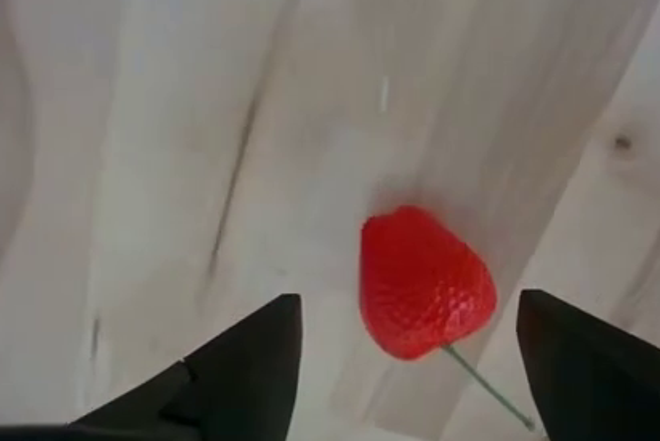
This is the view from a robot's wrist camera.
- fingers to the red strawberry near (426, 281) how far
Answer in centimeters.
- 2.6 centimeters
